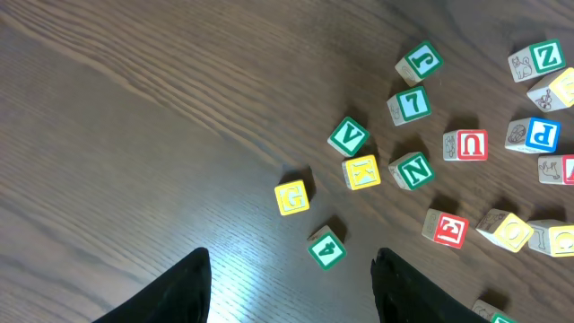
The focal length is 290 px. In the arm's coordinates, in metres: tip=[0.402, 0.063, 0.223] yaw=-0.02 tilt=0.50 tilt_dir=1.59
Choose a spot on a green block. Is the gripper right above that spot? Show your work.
Green block: pixel (350, 135)
Going straight down, the gripper lands at: (291, 203)
Gap right in the image ≈ 0.059 m
Gap up in the image ≈ 0.069 m
Image right, in the arm's axes = (cos(yaw), sin(yaw)) = (cos(-0.02), sin(-0.02)) = (1.000, -0.020)
Image up, in the arm's axes = (-sin(yaw), cos(yaw)) = (0.020, 1.000)
Move = gap right * image right + gap up * image up = 0.059 * (1.000, -0.020) + 0.069 * (0.020, 1.000) = (0.060, 0.068) m
New position = tip + move = (0.402, 0.063) + (0.060, 0.068) = (0.462, 0.131) m
Length of the move = sqrt(0.060^2 + 0.068^2) = 0.091 m
Lined up (within 0.02 m)? 0.091 >= 0.02, so no
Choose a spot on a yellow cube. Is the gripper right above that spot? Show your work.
Yellow cube: pixel (290, 191)
Going straight down, the gripper lands at: (291, 203)
Gap right in the image ≈ -0.001 m
Gap up in the image ≈ 0.012 m
Image right, in the arm's axes = (cos(yaw), sin(yaw)) = (cos(-0.02), sin(-0.02)) = (1.000, -0.020)
Image up, in the arm's axes = (-sin(yaw), cos(yaw)) = (0.020, 1.000)
Move = gap right * image right + gap up * image up = -0.001 * (1.000, -0.020) + 0.012 * (0.020, 1.000) = (-0.001, 0.012) m
New position = tip + move = (0.402, 0.063) + (-0.001, 0.012) = (0.401, 0.075) m
Length of the move = sqrt((-0.001)^2 + 0.012^2) = 0.012 m
Lined up (within 0.02 m)? 0.012 < 0.02, so yes
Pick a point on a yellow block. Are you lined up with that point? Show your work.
Yellow block: pixel (513, 233)
Going straight down, the gripper lands at: (291, 203)
Gap right in the image ≈ 0.221 m
Gap up in the image ≈ -0.027 m
Image right, in the arm's axes = (cos(yaw), sin(yaw)) = (cos(-0.02), sin(-0.02)) = (1.000, -0.020)
Image up, in the arm's axes = (-sin(yaw), cos(yaw)) = (0.020, 1.000)
Move = gap right * image right + gap up * image up = 0.221 * (1.000, -0.020) + (-0.027) * (0.020, 1.000) = (0.220, -0.031) m
New position = tip + move = (0.402, 0.063) + (0.220, -0.031) = (0.622, 0.032) m
Length of the move = sqrt(0.220^2 + (-0.031)^2) = 0.222 m
Lined up (within 0.02 m)? 0.222 >= 0.02, so no
